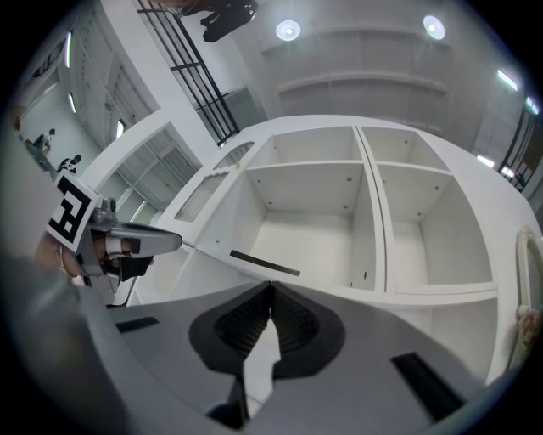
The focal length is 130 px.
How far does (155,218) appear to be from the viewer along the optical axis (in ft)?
11.135

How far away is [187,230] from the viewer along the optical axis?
13.31 inches

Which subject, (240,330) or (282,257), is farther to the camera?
(282,257)

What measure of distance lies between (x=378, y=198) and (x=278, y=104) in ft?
14.318

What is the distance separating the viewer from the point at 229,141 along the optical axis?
2.094 metres

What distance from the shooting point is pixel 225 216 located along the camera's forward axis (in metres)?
0.390

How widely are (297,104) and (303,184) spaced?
4063 mm

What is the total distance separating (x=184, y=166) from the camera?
214.5 cm

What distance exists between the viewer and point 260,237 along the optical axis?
1.821ft

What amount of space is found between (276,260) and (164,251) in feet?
1.262

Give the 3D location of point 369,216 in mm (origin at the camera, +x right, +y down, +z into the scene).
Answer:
(197, -2, 225)

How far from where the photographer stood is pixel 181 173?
2.380m

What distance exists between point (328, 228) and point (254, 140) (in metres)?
0.566

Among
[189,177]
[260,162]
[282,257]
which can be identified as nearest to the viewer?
[282,257]

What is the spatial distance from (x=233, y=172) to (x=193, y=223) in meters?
0.232

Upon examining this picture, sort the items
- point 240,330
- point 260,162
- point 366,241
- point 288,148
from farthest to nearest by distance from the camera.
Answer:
point 288,148 → point 260,162 → point 366,241 → point 240,330

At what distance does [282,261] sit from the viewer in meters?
0.460

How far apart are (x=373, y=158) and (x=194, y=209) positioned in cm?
61.0

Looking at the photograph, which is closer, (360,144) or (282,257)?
(360,144)

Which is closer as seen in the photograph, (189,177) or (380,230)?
(380,230)

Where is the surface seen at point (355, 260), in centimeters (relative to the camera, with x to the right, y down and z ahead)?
(22.4, 11.6, 30.1)

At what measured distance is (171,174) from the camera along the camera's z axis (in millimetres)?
2513

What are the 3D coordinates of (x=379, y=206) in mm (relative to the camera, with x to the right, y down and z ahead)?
(208, -22, 207)
